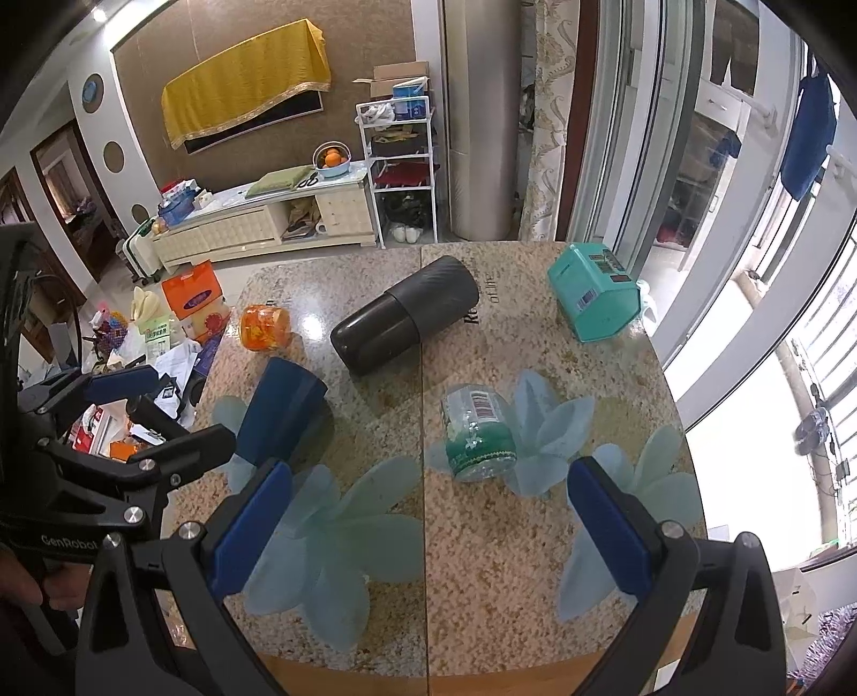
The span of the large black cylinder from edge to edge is 0.071 metres.
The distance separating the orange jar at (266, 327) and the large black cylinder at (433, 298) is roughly 0.218 metres.
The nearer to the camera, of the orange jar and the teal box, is the teal box.
